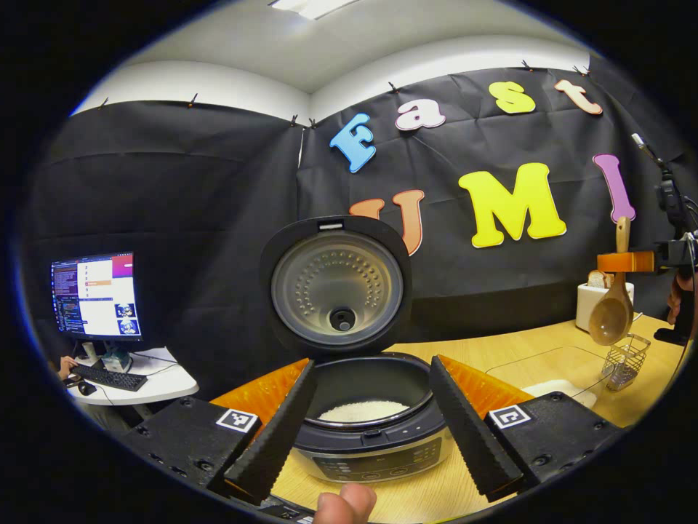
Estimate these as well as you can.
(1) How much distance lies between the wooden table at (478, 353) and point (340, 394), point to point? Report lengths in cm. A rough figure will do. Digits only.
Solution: 45
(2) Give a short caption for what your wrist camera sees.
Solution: Gripper facing an open rice cooker
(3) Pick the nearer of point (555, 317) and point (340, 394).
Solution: point (340, 394)
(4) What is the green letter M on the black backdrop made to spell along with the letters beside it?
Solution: The M is yellow, not green, and it helps spell "UMI".
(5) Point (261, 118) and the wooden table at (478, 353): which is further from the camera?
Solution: point (261, 118)
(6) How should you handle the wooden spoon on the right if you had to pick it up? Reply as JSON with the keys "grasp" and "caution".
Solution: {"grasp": "close the jaws gently around the handle, above the bowl of the spoon", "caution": "avoid knocking the wire basket below it or the orange part beside it"}
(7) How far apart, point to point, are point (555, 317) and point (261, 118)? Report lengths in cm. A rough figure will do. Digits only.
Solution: 166
